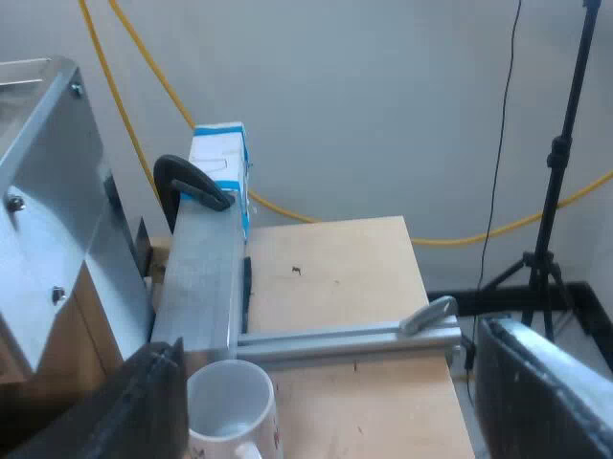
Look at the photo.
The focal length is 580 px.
If I'm looking through this camera, how far away is point 585,141? Answer in metres. Reply in plain English. -> About 1.36m from the camera.
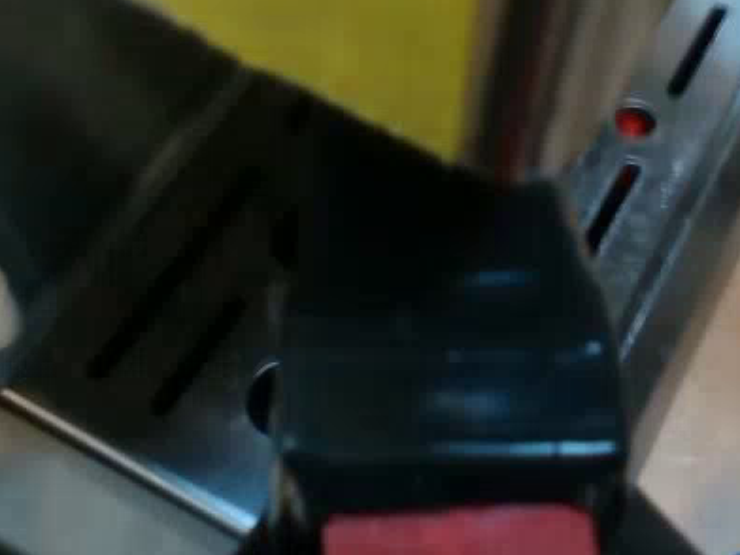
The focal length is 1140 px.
If I'm looking through this camera, how far away is point 482,252? Answer in metres. Reply in plain English. -> About 0.09m from the camera.
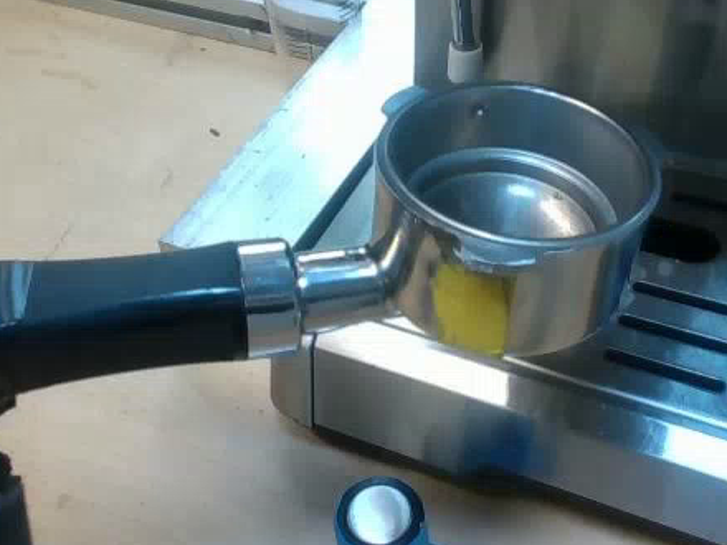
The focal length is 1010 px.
If I'm looking through this camera, how far away is the wooden table at 78,142? Answer in metres. Reply in plain English. -> About 0.52m from the camera.
